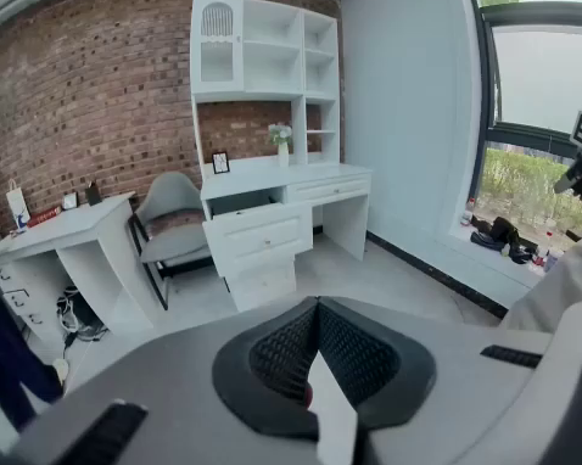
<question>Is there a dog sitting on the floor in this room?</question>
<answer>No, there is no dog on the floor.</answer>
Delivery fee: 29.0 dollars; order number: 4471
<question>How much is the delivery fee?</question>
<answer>29.0 dollars</answer>
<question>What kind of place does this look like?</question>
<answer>It looks like an indoor room with white furniture, a brick-patterned wall and a window.</answer>
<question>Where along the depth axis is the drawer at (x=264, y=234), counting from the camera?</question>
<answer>0.636 m</answer>
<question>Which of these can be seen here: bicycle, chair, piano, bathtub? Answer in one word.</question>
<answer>Chair</answer>
